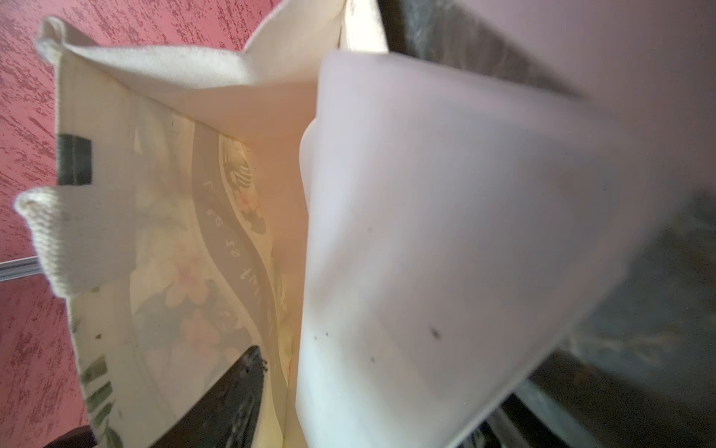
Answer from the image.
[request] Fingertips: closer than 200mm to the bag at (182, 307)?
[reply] yes
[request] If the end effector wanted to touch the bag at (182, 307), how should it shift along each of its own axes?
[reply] 112mm left, 32mm down and 58mm forward
